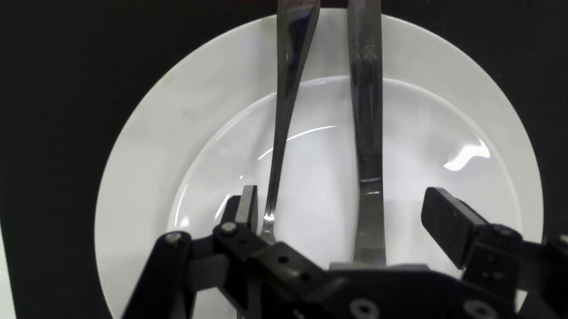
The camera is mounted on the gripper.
camera depth of the spot at x=293, y=119:
0.166 meters.
the spot at x=313, y=46 depth:
0.152 meters.
camera distance difference the spot at x=173, y=121 vs the spot at x=156, y=278:
0.066 meters.
the spot at x=498, y=235-the spot at x=128, y=87 closer to camera:
The spot at x=498, y=235.
the spot at x=441, y=278 camera depth:
0.085 meters.
